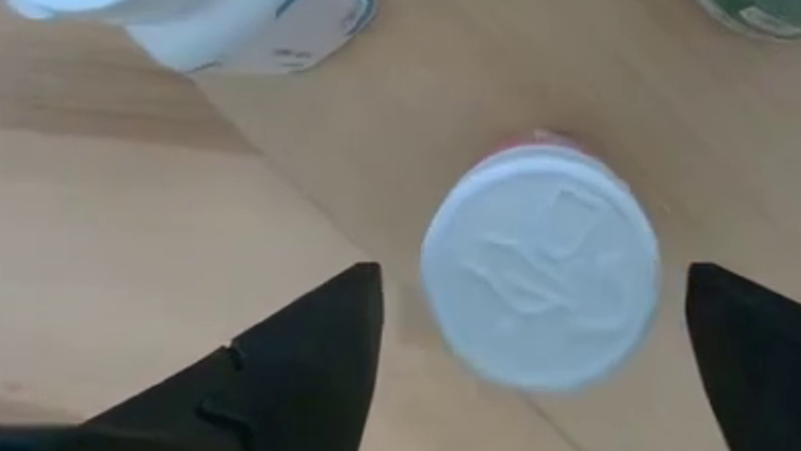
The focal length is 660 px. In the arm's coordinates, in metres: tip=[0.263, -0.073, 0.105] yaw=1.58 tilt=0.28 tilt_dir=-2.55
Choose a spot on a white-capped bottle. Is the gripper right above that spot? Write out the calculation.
White-capped bottle: pixel (540, 266)
Where the gripper would land: (542, 286)
Offset right in the image ≈ -0.001 m
Offset up in the image ≈ 0.005 m
Image right, in the arm's axes = (cos(yaw), sin(yaw)) = (cos(1.58), sin(1.58)) = (-0.009, 1.000)
Image up, in the arm's axes = (-sin(yaw), cos(yaw)) = (-1.000, -0.009)
Move = offset right × image right + offset up × image up = -0.001 × (-0.009, 1.000) + 0.005 × (-1.000, -0.009) = (-0.005, -0.001) m
Target = tip + move = (0.263, -0.073) + (-0.005, -0.001) = (0.258, -0.074) m
Length of the move = √((-0.005)² + (-0.001)²) = 0.005 m
Lined up (within 0.02 m)? 0.005 < 0.02, so yes
